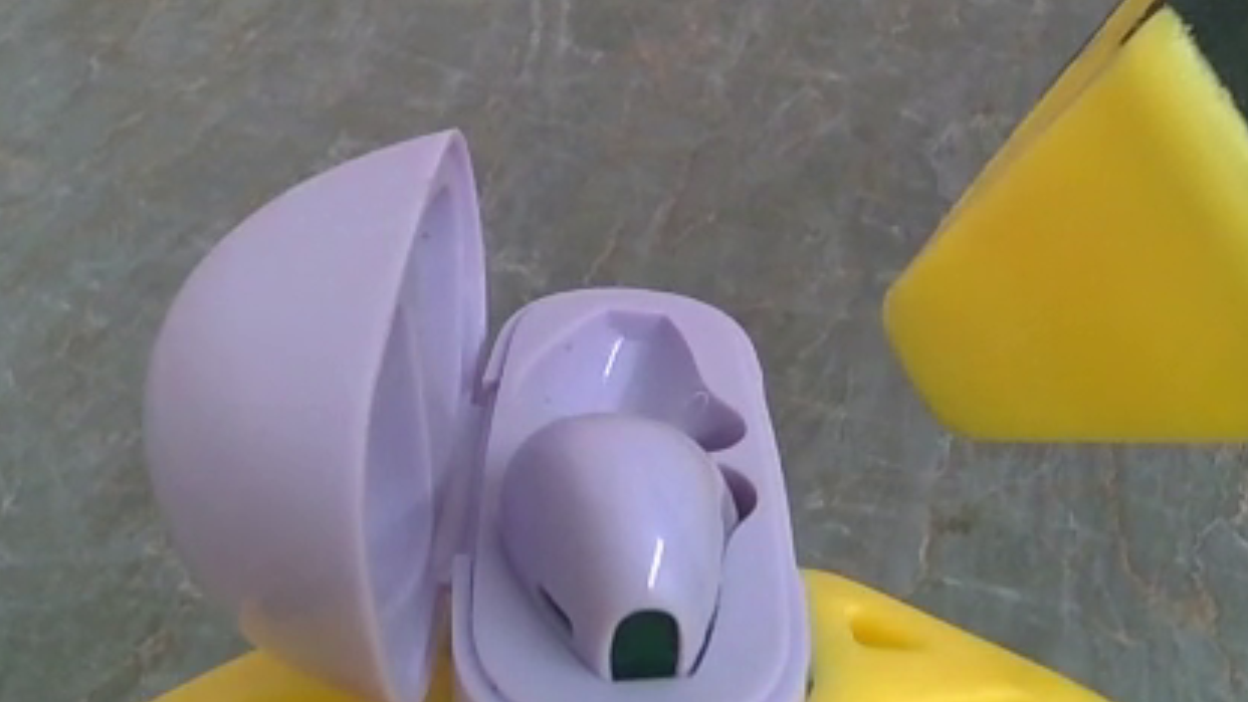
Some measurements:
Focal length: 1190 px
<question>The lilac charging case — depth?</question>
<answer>6.0 centimetres</answer>
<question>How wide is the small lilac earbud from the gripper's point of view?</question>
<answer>1.2 centimetres</answer>
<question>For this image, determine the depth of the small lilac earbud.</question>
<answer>6.2 centimetres</answer>
